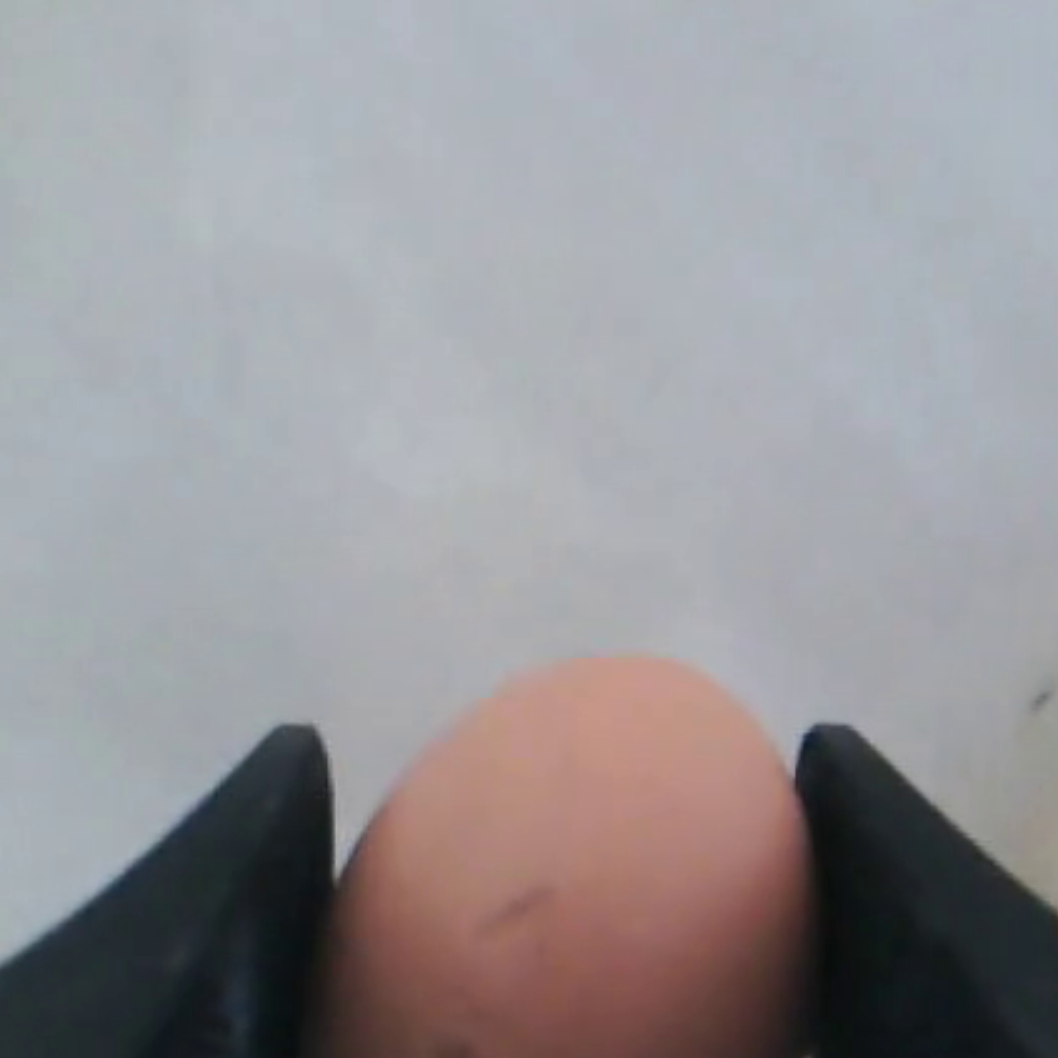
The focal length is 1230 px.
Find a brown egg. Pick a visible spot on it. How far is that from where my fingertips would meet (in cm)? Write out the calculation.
Where the fingertips would meet: pixel (563, 813), depth ≈ 12.0 cm
Brown egg: pixel (569, 956), depth ≈ 8.5 cm
Ahead = object depth − fingertip depth = 8.5 − 12.0 = -3.5 cm
Right of the fingertips ≈ 0.1 cm
Down from the fingertips ≈ 0.1 cm
Distance = √(ahead² + right² + down²) = √((-3.5)² + 0.1² + 0.1²) = 3.5 cm
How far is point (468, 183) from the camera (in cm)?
15.2
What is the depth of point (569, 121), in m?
0.153
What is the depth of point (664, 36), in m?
0.153
